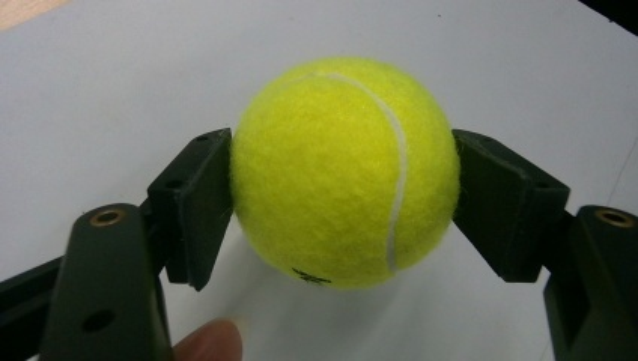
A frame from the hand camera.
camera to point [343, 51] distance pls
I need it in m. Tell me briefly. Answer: About 0.199 meters from the camera.
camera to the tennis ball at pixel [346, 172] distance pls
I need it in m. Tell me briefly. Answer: About 0.079 meters from the camera.
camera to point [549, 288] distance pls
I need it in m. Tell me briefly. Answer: About 0.076 meters from the camera.
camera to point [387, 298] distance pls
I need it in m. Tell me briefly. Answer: About 0.142 meters from the camera.
